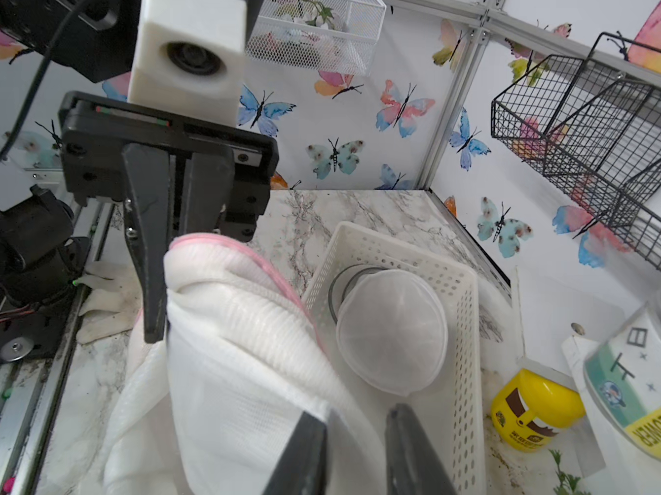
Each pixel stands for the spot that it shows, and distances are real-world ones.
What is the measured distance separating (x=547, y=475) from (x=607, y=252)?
33.6cm

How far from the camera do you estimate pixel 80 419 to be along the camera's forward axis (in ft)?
1.279

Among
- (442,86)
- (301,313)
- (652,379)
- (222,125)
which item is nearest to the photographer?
(301,313)

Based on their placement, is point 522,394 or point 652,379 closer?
point 652,379

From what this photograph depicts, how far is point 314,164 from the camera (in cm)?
83.1

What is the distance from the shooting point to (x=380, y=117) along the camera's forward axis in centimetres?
79.5

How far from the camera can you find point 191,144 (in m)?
0.160

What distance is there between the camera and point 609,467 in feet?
0.720

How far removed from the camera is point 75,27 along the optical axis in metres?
0.182

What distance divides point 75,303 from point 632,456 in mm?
619

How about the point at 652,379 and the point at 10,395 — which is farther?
the point at 10,395

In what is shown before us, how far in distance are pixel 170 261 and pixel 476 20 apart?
795mm

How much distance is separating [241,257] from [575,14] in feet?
2.314

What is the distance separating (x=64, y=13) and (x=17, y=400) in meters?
0.404

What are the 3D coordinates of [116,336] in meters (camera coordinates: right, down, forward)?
(-0.286, 0.110, 0.464)

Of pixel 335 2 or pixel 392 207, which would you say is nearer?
pixel 335 2

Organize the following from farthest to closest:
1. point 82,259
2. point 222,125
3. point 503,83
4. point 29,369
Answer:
point 503,83 > point 82,259 > point 29,369 > point 222,125

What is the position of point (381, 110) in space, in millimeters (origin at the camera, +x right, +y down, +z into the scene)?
(124, -309, 785)

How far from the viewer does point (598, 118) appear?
18.83 inches

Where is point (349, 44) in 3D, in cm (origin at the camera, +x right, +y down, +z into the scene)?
(3.1, -29.8, 51.2)

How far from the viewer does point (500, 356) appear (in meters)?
0.531

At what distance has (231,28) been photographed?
0.102m

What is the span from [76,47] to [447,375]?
51.9cm
